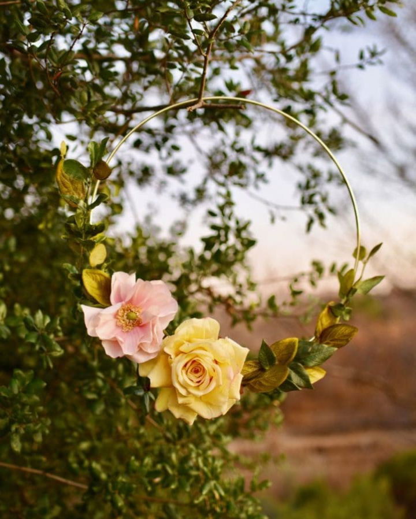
> What's the camera's distance to the pink flower? Tell me briefly.
73.0 centimetres or so.
> Could you estimate how far the hanging wreath at (195,341) is from the camera? Tell me briefly.
Depth: 73.7 centimetres.
> Camera-to-yellow rose at (196,371) range? Tell me briefly.
The yellow rose at (196,371) sits about 72.5 centimetres away.
> what depth is pixel (168,388) at
Tell me briefly.
Depth: 74.8 centimetres.
> Please report the distance between the lens and the gold wire. Tell me briefly.
The depth is 81.9 centimetres.
> From the camera's viewpoint, is pixel (28,67) closer in than pixel (92,278)?
Nope
> Estimate the camera's range to pixel (316,351). Tell me briefly.
Looks like 76.9 centimetres.
